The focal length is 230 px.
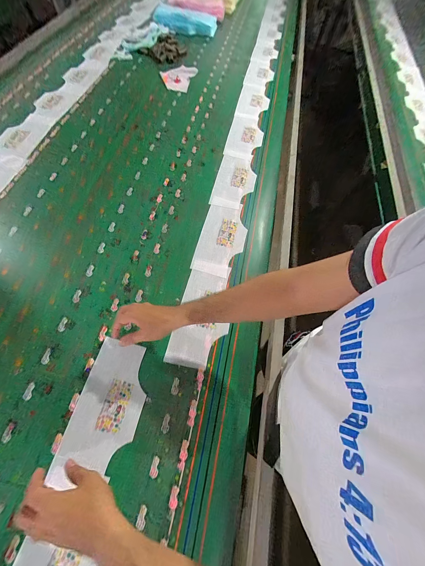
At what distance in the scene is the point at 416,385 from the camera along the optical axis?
0.20m

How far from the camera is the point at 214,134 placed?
974 mm

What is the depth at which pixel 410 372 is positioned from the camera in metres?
0.20

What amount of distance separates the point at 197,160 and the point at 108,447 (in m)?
0.90

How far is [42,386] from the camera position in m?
0.51

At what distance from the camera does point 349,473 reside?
233 millimetres

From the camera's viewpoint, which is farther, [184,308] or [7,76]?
[7,76]

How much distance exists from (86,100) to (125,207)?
673mm

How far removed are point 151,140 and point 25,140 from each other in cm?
45.5

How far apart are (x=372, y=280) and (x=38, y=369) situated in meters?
0.67

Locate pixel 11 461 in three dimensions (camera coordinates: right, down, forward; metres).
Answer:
(-0.392, 0.348, 0.451)

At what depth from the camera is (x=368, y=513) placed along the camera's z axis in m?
0.20

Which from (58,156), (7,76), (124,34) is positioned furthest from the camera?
(124,34)

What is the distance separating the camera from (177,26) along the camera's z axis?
1377 mm

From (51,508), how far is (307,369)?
0.43 meters

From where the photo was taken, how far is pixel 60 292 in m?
0.60

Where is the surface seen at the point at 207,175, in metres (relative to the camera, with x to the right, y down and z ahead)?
(-0.018, -0.384, 0.830)

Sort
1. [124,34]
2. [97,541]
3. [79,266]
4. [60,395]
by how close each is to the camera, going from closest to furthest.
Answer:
[97,541] → [60,395] → [79,266] → [124,34]

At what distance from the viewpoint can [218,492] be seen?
0.47 metres

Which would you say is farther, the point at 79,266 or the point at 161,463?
the point at 79,266

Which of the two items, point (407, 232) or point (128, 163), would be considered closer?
point (407, 232)

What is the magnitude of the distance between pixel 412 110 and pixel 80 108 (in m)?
1.55

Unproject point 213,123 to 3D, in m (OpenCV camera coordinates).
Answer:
(0.004, -0.686, 0.994)
